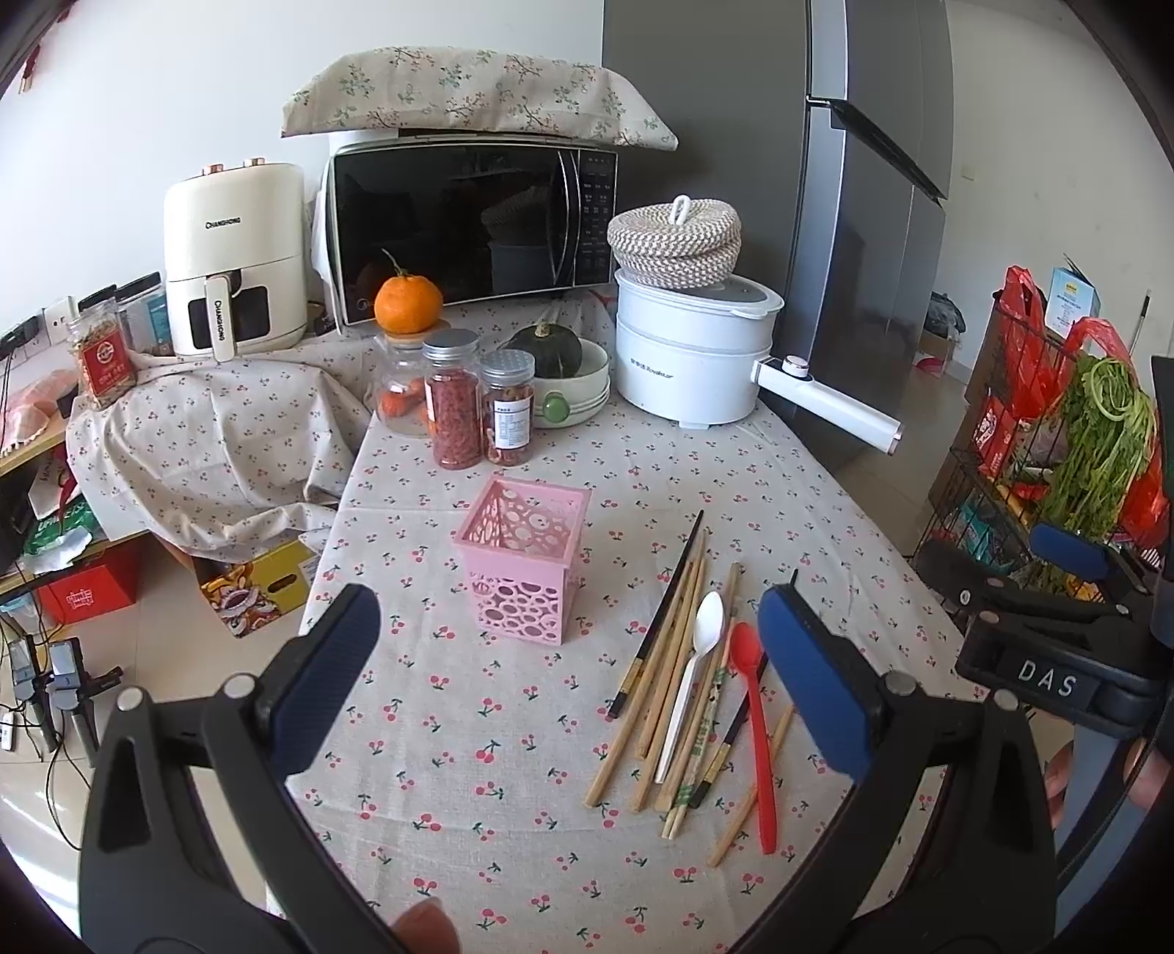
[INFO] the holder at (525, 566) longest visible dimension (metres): 0.117
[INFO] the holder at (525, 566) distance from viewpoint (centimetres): 27.4
